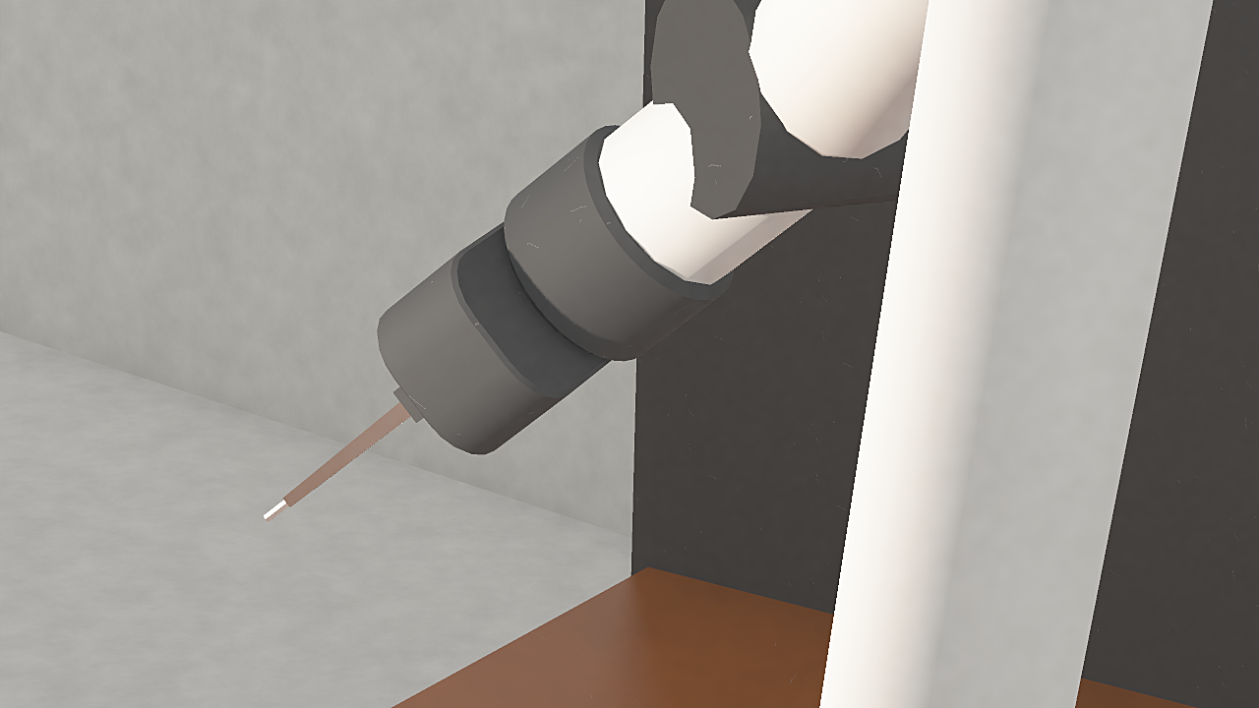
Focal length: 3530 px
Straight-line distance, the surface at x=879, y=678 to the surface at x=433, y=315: 13.6 inches.
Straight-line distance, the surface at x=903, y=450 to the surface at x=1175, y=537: 47.5 inches.
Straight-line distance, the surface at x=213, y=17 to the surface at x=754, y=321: 122.5 inches.
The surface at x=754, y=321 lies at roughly 80.8 inches from the camera.
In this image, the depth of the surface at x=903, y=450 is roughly 29.7 inches.
